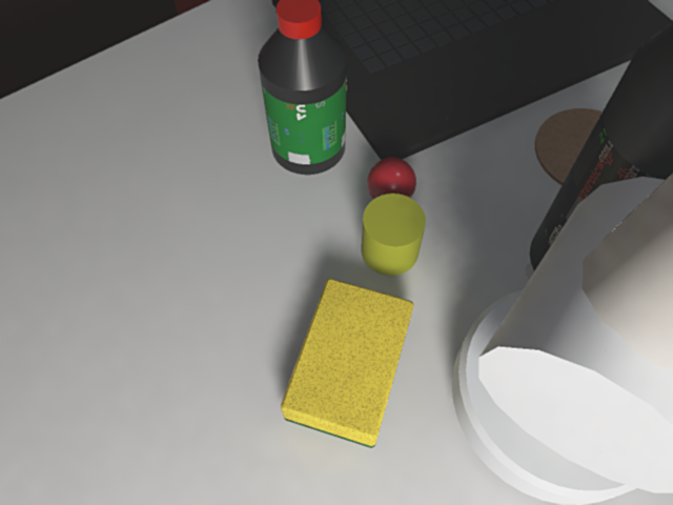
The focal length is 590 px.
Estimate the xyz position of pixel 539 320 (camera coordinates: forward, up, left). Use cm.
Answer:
(26.6, -3.1, -9.2)

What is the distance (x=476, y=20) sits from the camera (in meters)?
0.577

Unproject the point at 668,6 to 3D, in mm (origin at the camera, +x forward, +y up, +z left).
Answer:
(605, 253, -342)

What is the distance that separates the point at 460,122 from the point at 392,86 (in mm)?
71

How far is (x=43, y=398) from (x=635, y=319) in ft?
1.226

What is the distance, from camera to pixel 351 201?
48.7 cm

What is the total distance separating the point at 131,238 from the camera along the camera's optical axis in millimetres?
471

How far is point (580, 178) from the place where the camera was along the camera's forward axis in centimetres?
36.1

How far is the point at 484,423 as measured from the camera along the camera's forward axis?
361 millimetres

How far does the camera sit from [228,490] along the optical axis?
37.6 cm

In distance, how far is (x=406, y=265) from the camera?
0.444 m

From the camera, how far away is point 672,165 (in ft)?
0.986

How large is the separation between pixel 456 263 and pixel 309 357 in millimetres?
144

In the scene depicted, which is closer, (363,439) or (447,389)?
(363,439)

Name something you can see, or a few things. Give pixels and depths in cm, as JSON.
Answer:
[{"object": "bottle", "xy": [304, 89], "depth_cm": 41.6}, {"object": "sponge", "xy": [348, 362], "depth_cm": 38.8}, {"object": "ball", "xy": [391, 178], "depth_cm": 45.2}, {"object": "cylinder", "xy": [392, 234], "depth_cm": 41.9}]

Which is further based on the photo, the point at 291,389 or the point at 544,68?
the point at 544,68

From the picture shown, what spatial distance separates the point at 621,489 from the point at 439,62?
1.263ft

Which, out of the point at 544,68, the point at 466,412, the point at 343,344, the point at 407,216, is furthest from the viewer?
the point at 544,68
